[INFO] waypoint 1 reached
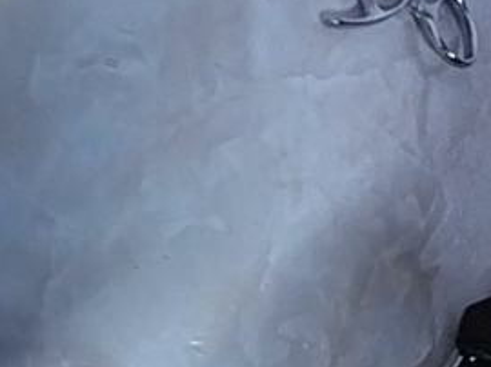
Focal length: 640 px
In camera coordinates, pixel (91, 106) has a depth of 15.3 cm.
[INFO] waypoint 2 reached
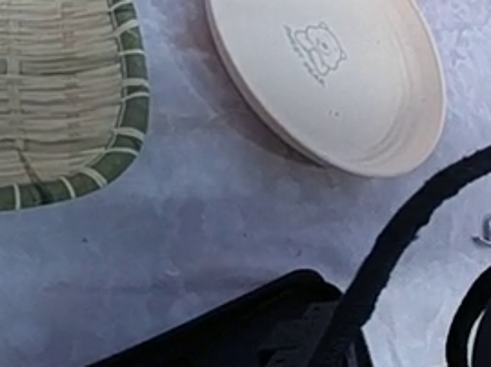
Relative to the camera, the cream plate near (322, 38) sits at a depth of 42.5 cm.
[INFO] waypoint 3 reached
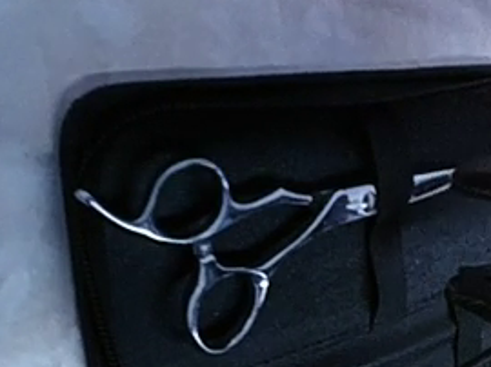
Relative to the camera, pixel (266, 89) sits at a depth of 18.8 cm.
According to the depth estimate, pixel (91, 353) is 16.3 cm from the camera.
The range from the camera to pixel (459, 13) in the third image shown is 26.5 cm.
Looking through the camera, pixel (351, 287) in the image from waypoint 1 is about 18.8 cm away.
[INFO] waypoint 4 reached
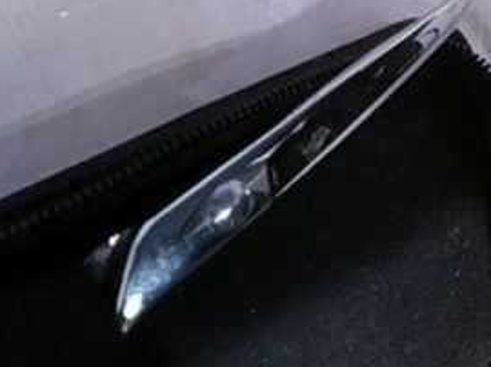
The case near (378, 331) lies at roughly 13.2 cm from the camera.
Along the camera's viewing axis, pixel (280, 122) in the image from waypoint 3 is 19.0 cm out.
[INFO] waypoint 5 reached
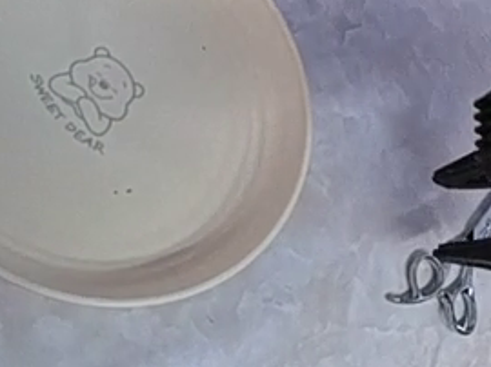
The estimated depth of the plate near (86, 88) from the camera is 27.3 cm.
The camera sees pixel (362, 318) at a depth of 31.8 cm.
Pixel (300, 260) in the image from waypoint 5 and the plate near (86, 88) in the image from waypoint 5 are 13.0 cm apart.
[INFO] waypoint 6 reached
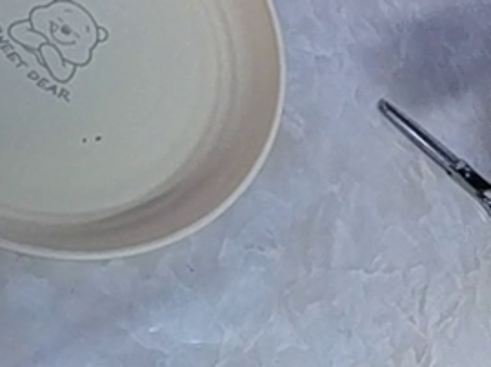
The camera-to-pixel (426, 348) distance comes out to 32.6 cm.
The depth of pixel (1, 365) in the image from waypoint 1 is 13.6 cm.
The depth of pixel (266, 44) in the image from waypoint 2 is 39.0 cm.
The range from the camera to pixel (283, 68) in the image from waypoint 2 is 39.3 cm.
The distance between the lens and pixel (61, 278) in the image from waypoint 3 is 16.2 cm.
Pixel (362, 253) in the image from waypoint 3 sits 21.4 cm from the camera.
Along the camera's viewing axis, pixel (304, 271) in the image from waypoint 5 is 30.9 cm out.
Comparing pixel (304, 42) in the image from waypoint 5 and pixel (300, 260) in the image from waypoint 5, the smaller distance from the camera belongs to pixel (300, 260) in the image from waypoint 5.
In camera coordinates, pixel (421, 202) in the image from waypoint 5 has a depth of 36.6 cm.
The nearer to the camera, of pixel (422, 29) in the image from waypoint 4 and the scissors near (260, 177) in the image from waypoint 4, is the scissors near (260, 177) in the image from waypoint 4.
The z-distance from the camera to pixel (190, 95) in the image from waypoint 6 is 28.3 cm.
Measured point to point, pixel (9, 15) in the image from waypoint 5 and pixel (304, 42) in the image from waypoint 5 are 16.6 cm apart.
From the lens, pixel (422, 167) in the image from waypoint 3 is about 22.6 cm away.
